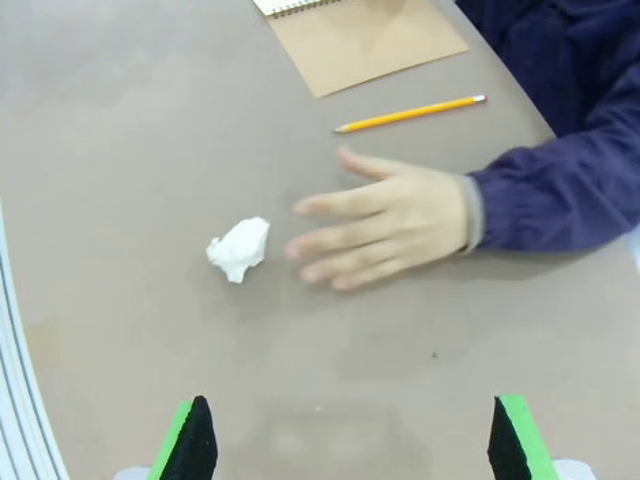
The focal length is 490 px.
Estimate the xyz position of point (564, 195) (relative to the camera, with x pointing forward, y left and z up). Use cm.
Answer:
(39.2, -21.0, 4.1)

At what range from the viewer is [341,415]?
0.39 metres

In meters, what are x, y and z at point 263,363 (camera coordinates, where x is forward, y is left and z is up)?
(0.407, 0.049, -0.103)

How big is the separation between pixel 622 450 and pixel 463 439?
0.17 metres

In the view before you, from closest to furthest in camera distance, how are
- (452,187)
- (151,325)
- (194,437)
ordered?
1. (194,437)
2. (452,187)
3. (151,325)

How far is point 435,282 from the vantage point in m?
0.44

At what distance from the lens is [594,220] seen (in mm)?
406

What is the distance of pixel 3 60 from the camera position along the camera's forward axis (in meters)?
0.53

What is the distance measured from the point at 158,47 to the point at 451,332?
1.487 feet

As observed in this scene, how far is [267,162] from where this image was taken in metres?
0.48

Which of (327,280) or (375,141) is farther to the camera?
(375,141)

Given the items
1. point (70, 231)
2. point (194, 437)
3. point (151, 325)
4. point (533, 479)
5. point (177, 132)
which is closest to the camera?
point (533, 479)

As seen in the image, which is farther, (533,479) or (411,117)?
(411,117)

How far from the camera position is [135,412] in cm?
38.5

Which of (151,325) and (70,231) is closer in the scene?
(151,325)

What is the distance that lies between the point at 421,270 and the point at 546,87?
0.34 meters

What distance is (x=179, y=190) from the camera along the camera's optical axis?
0.47 m

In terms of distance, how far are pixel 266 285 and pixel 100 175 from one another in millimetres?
211

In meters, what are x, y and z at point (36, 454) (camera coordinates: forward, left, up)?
(0.482, 0.344, -0.246)

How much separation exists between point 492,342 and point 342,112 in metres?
0.28

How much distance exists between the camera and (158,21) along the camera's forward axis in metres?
0.56

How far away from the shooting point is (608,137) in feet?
1.33

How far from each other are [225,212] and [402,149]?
187mm
